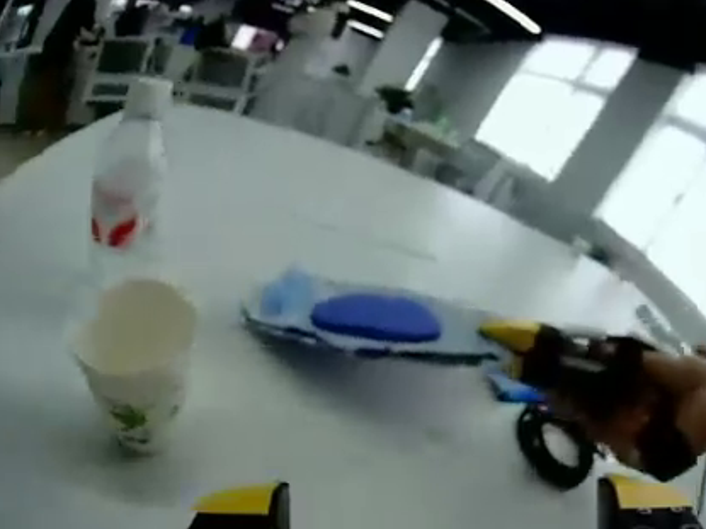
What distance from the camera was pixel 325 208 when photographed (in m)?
0.59

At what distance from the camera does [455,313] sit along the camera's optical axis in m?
0.28

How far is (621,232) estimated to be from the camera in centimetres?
218.2

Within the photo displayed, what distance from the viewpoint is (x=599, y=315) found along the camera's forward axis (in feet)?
2.46

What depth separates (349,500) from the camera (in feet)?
0.64

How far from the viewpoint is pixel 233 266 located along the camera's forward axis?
1.204ft

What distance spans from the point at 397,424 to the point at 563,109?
3809 millimetres

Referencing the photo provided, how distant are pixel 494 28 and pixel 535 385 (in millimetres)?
5779

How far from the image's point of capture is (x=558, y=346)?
0.745ft

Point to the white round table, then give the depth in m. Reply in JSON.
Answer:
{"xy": [417, 507], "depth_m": 0.203}

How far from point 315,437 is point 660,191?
9.363 ft

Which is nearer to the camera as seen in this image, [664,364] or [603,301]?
[664,364]

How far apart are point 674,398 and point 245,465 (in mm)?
299

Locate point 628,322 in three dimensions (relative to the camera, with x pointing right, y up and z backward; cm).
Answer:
(82.2, -14.6, -85.1)

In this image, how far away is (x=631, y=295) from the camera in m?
1.25

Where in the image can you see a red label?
(116, 230)

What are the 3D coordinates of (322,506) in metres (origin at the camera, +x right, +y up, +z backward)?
(-0.026, -0.145, -0.187)

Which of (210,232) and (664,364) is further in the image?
(210,232)

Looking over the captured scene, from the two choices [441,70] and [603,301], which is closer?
[603,301]
